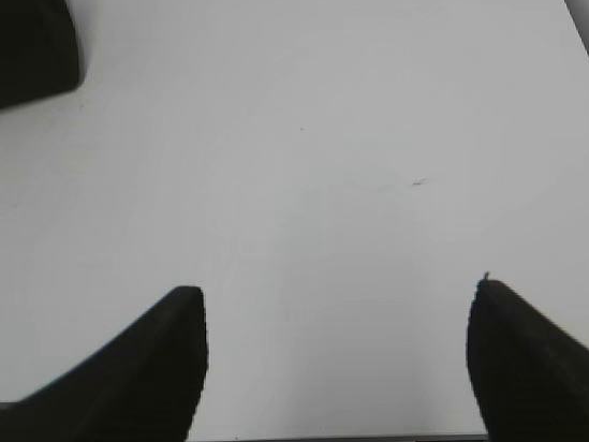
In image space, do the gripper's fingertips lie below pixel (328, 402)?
No.
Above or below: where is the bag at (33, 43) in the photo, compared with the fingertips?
The bag at (33, 43) appears above the fingertips in the photo.
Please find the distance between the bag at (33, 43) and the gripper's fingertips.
Around 372 mm to the bag at (33, 43).
